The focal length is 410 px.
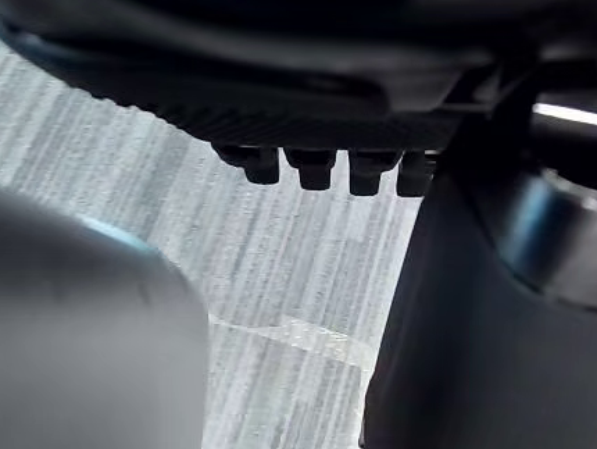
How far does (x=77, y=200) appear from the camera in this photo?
1.770ft

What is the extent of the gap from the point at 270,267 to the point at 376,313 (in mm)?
198

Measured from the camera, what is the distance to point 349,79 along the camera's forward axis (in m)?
0.046

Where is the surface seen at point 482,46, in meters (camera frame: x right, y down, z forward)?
(0.019, -0.019, 0.042)

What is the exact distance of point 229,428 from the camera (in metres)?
0.569

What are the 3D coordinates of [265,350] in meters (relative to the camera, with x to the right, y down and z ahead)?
(-0.046, 0.182, 0.599)

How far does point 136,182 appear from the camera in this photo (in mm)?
565

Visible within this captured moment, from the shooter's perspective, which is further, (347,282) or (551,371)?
(347,282)

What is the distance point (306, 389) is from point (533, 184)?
62.7cm

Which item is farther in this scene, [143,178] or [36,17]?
[143,178]

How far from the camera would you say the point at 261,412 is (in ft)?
1.926

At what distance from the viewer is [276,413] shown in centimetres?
59.5

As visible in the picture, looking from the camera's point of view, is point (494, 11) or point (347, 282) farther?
point (347, 282)

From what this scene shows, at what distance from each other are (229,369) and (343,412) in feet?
0.638

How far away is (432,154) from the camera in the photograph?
0.066m

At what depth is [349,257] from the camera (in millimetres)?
665

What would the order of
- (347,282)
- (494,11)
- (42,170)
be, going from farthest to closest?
(347,282) > (42,170) > (494,11)

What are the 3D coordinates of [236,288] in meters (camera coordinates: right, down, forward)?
(-0.085, 0.091, 0.594)

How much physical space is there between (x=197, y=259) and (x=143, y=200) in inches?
3.94

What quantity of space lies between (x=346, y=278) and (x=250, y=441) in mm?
268

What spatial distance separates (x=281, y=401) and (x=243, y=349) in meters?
0.095

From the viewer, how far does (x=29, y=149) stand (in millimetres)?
533

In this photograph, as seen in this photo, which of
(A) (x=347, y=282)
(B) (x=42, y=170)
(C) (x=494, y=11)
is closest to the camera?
(C) (x=494, y=11)
